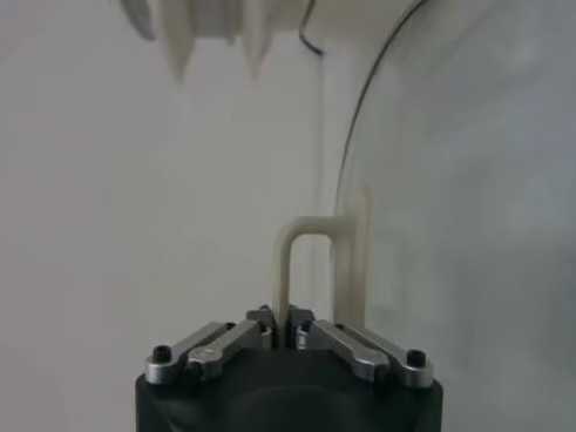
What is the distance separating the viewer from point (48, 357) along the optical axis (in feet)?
1.888

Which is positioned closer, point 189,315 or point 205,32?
point 205,32

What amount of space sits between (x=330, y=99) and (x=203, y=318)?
0.383 metres

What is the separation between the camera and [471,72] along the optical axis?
0.269 metres

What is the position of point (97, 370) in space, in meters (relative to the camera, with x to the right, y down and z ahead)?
(-0.299, 0.242, 0.584)

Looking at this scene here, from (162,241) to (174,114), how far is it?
199mm

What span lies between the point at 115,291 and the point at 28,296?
0.442ft

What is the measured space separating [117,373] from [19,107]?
0.442 metres

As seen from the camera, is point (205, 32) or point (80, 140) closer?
point (205, 32)

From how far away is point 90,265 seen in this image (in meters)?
0.583

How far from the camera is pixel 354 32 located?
30.4 centimetres

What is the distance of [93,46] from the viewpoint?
0.578m

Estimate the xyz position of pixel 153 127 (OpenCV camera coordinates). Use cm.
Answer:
(-21.2, -13.8, 59.2)

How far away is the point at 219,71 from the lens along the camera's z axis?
60.3 cm

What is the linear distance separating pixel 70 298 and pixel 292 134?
0.433 meters

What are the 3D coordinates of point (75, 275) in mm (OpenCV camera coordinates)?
(-333, 93, 580)

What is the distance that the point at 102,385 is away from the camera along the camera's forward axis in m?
0.584

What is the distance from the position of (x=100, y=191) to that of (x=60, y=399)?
1.089 feet

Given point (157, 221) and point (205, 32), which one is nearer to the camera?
point (205, 32)

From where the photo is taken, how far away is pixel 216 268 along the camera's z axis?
1.982 feet

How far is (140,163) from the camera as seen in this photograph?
1.937ft
